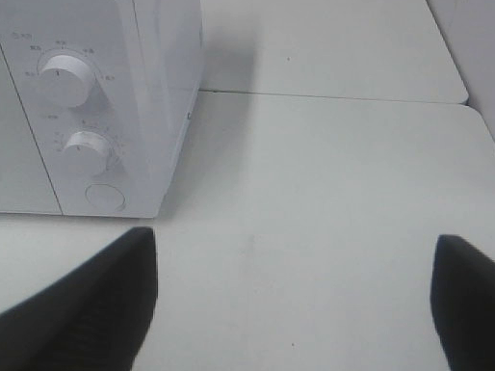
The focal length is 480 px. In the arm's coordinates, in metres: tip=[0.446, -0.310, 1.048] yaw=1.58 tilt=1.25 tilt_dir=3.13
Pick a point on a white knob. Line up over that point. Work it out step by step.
White knob: pixel (66, 79)
Spot straight below the gripper: below the image
Gap right in the image ≈ -0.156 m
Gap up in the image ≈ 0.226 m
Image right, in the arm's axes = (cos(yaw), sin(yaw)) = (cos(1.58), sin(1.58)) = (-0.009, 1.000)
Image up, in the arm's axes = (-sin(yaw), cos(yaw)) = (-1.000, -0.009)
Move = gap right · image right + gap up · image up = -0.156 · (-0.009, 1.000) + 0.226 · (-1.000, -0.009) = (-0.225, -0.158) m
Goal = tip + move = (0.446, -0.310) + (-0.225, -0.158) = (0.221, -0.468) m
Distance to move = √((-0.225)² + (-0.158)²) = 0.275 m
Already lined up (within 0.02 m)? 0.275 ≥ 0.02, so no
